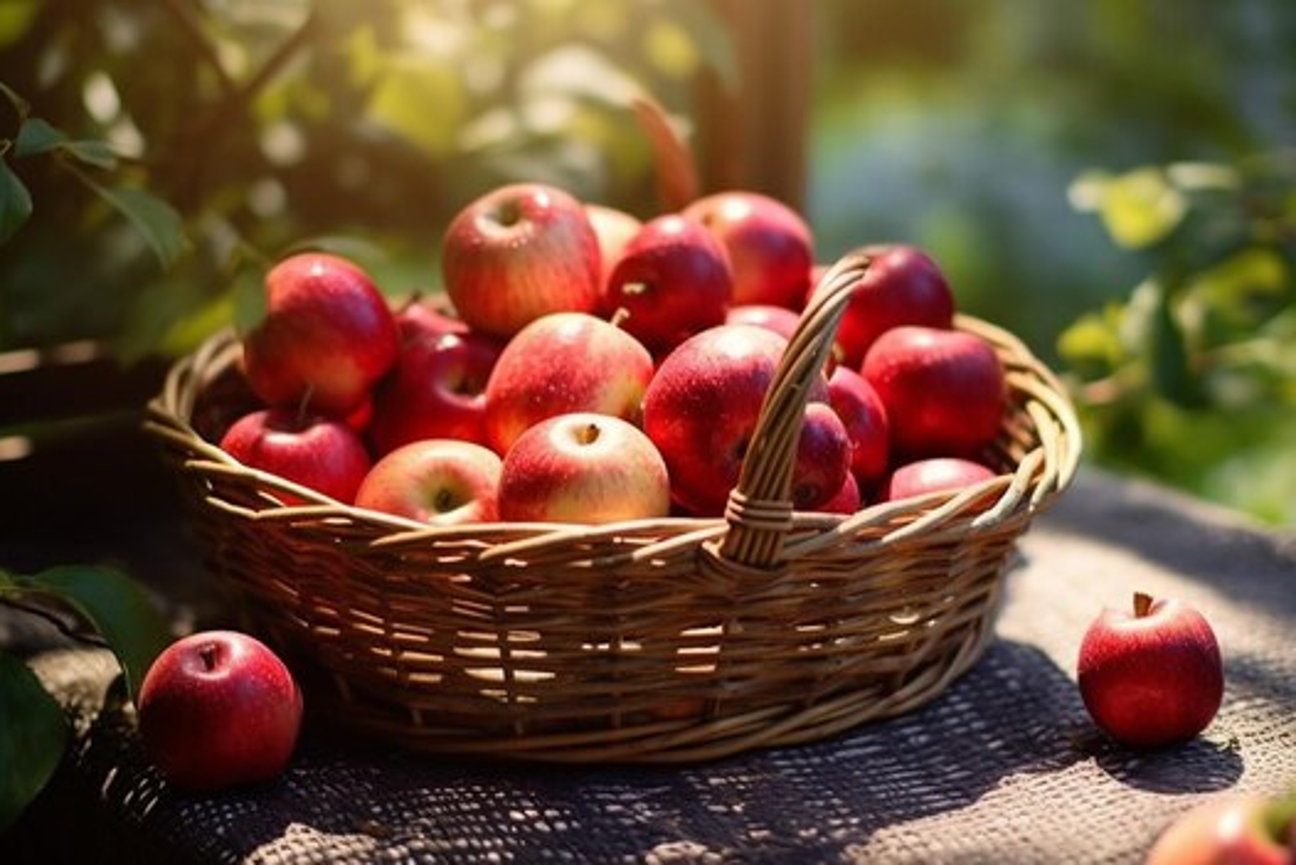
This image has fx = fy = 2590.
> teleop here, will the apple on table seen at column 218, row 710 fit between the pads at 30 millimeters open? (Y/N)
N
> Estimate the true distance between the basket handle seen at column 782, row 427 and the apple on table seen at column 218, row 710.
The apple on table seen at column 218, row 710 lies at a distance from the basket handle seen at column 782, row 427 of about 273 millimeters.
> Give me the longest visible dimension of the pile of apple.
Judging from the image, the pile of apple is about 365 millimeters long.
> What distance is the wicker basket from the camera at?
From where the picture was taken, the wicker basket is about 1095 millimeters away.
